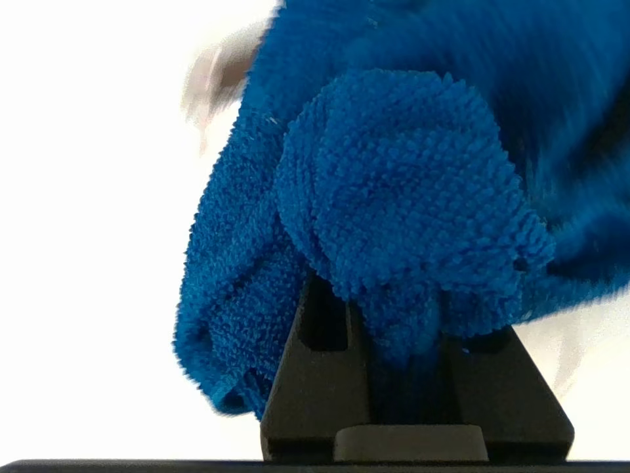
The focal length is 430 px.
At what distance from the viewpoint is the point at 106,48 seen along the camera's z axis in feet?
0.631

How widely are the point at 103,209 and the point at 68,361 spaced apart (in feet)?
0.263

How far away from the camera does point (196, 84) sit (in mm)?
185

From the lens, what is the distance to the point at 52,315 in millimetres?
221

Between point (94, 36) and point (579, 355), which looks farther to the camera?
point (94, 36)

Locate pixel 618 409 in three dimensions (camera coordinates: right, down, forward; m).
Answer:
(0.108, 0.062, 0.143)

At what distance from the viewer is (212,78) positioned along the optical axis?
0.601 feet

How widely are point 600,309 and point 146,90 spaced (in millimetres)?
201

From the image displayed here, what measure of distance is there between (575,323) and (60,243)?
228 mm

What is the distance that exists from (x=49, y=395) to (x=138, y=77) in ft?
0.533

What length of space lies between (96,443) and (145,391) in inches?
1.55

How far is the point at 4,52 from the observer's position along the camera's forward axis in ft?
0.663

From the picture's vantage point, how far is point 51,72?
200mm

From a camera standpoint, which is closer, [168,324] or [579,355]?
[579,355]

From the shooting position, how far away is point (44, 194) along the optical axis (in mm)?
212

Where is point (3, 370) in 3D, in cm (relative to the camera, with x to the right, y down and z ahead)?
(-15.7, 6.8, 22.8)

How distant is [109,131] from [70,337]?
0.339 feet

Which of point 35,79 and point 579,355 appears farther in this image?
point 35,79

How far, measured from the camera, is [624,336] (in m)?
0.141

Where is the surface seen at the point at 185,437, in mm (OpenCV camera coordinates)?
(-61, 95, 207)

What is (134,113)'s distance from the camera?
19.5 centimetres
